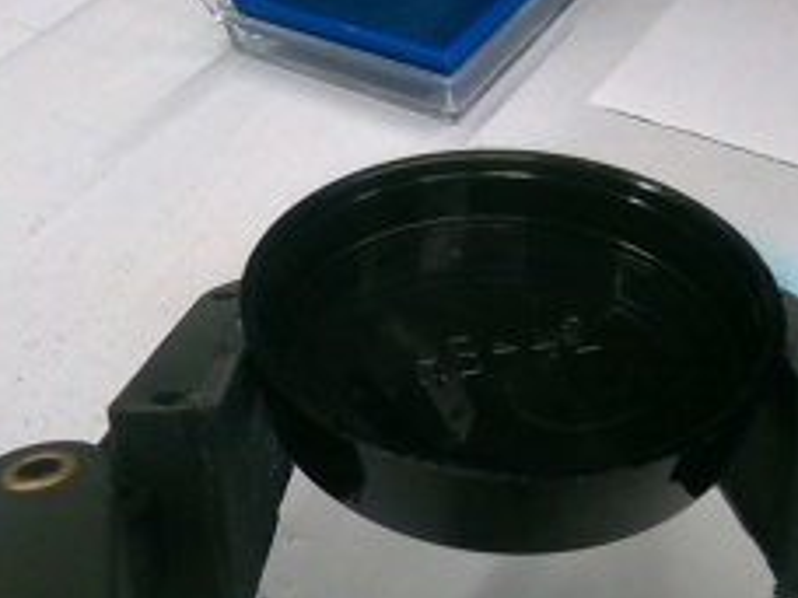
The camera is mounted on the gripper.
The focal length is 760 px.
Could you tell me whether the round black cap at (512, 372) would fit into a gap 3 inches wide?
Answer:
Yep.
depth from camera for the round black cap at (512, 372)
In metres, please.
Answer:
Roughly 0.081 metres.
